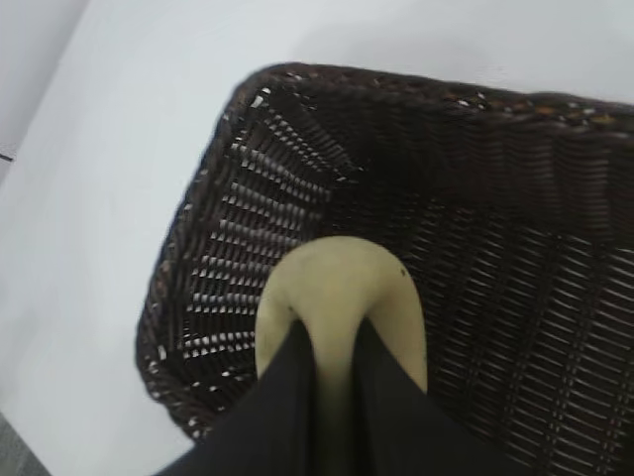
> quick q: the surface at <444, 395> under 60 cm from the cam? Return a boolean.
True
> Given 60 cm, is the surface at <290, 181> nearer the camera than that? Return a boolean.
True
> From where the camera is, is the surface at <59, 176> the more distant one compared to the surface at <207, 207>? Return a boolean.
True
> Is the surface at <238, 360> less than 17 cm out from the lens? Return a boolean.
False
> Estimate the distance between the camera and the surface at <577, 261>. Give it in cm.
~26.7 cm.
> Please report the distance between the lens and the surface at <468, 128>. Give it in cm.
~22.0 cm.
